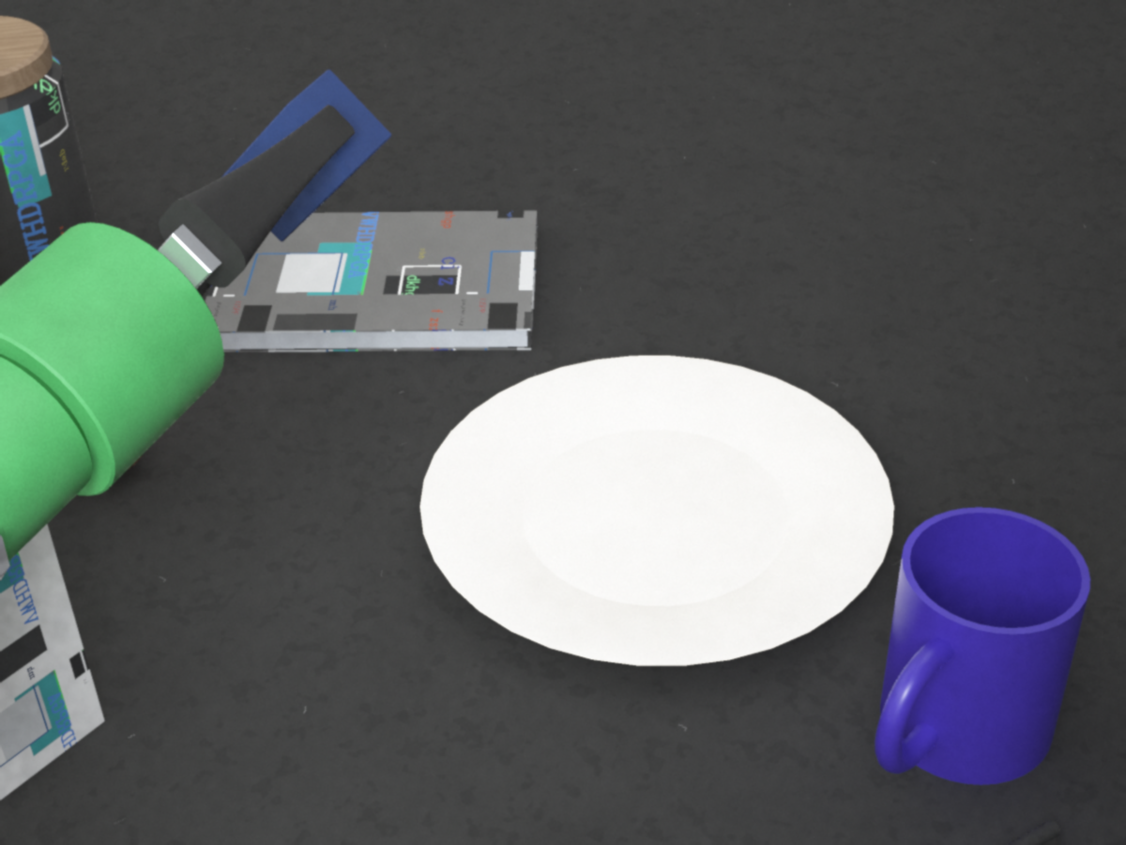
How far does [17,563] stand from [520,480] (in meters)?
0.256

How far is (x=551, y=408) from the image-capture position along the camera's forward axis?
2.669 feet

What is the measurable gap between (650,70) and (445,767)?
62.9cm

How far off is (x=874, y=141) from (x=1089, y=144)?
0.449ft

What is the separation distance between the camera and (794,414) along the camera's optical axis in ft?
2.634

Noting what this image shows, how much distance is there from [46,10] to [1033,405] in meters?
0.816

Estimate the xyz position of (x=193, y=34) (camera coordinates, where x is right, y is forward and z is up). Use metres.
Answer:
(-0.273, 1.199, 0.287)

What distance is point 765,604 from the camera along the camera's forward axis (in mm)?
702

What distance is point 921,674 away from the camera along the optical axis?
58.6 cm

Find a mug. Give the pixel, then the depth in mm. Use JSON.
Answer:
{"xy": [973, 666], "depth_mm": 598}

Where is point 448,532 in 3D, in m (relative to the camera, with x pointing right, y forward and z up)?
(-0.052, 0.738, -0.050)

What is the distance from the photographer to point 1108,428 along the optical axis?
810mm

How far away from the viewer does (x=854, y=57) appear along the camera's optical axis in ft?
3.754

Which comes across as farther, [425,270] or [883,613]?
[425,270]

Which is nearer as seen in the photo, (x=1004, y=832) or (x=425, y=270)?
(x=1004, y=832)

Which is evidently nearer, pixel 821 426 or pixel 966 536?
pixel 966 536

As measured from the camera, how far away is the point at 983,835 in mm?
617

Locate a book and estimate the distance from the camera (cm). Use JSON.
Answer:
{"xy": [386, 284], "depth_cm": 90.2}

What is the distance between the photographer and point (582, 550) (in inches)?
29.20
